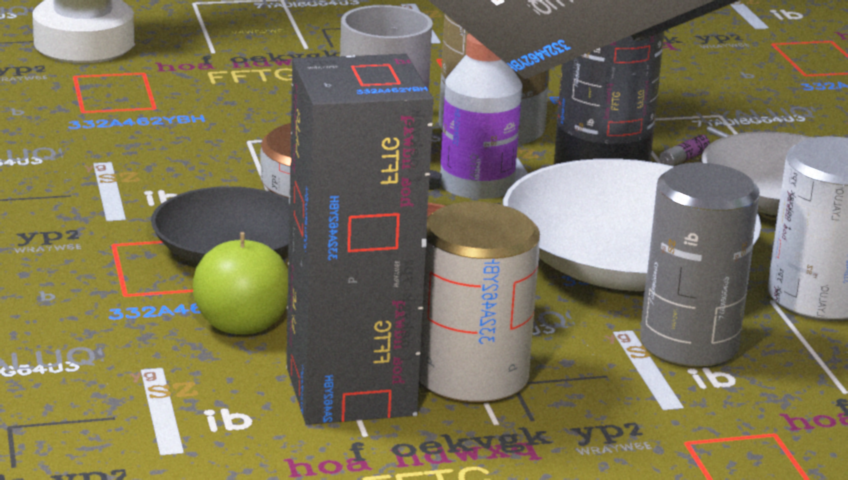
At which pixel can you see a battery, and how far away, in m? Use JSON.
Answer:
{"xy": [684, 151], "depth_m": 1.625}

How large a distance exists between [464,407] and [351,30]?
394 millimetres

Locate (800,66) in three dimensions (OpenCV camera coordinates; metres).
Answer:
(0.338, -0.156, 1.834)

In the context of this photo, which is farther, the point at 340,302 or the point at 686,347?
the point at 686,347

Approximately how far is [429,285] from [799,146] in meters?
0.302

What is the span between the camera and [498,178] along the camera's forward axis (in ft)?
5.096

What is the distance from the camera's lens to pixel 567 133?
1.577 m

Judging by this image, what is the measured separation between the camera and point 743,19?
1.936 metres

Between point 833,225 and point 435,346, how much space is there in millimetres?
294

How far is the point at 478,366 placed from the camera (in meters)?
1.271

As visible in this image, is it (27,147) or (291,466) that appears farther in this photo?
(27,147)

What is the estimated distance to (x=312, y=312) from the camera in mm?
1221

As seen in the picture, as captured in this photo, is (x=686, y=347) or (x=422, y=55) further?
(x=422, y=55)

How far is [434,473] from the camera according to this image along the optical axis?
1215 millimetres

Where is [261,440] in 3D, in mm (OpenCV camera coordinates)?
(-99, 122, 1239)

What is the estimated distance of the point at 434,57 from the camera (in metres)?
1.812

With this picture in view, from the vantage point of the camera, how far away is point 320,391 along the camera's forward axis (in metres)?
1.248

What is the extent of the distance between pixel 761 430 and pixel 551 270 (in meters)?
0.237

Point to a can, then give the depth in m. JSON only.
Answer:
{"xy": [699, 264], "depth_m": 1.303}
